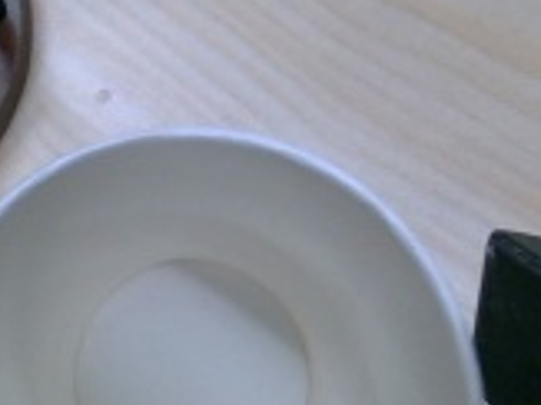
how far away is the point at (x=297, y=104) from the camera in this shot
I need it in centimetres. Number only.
18.1
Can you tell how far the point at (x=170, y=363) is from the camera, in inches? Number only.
6.2
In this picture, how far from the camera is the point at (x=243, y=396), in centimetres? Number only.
15.9
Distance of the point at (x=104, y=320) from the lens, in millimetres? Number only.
158
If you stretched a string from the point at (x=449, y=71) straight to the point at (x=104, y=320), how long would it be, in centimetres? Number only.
10.2
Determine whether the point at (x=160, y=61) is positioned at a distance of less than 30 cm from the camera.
yes
